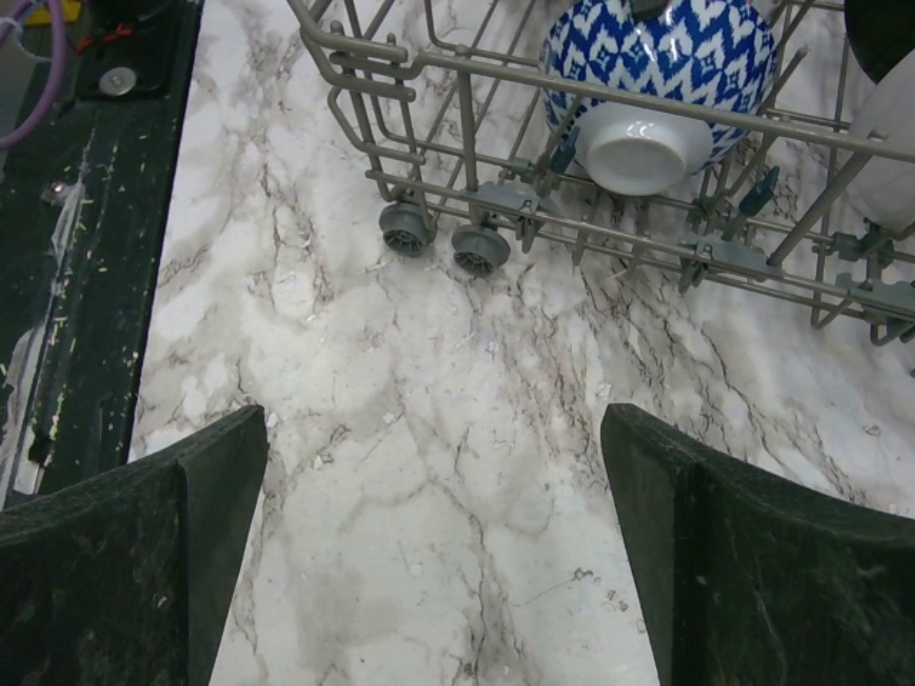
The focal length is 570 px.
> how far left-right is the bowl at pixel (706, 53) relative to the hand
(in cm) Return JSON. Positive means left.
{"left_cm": -11.6}
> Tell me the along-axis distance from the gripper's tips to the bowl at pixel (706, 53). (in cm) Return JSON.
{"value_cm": 16.8}
